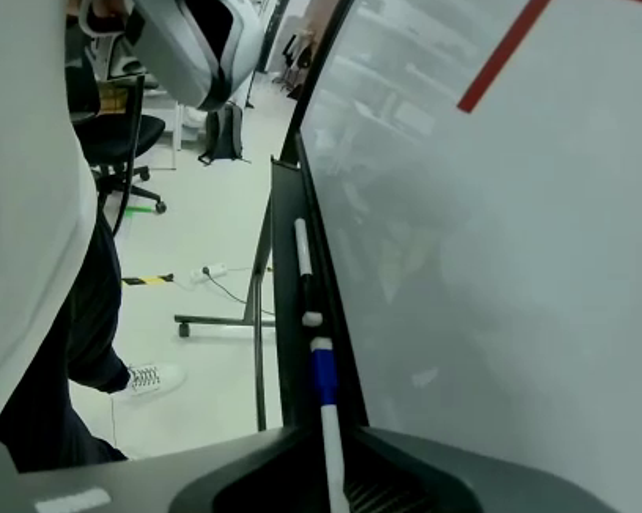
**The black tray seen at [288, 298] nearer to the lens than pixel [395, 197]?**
No.

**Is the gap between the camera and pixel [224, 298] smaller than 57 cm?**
No.

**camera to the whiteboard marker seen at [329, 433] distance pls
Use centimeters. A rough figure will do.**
10 cm.

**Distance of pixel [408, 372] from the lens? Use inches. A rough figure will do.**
4 in.

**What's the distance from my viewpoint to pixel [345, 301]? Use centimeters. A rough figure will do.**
16 cm.

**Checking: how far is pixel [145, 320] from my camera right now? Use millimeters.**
831 mm.

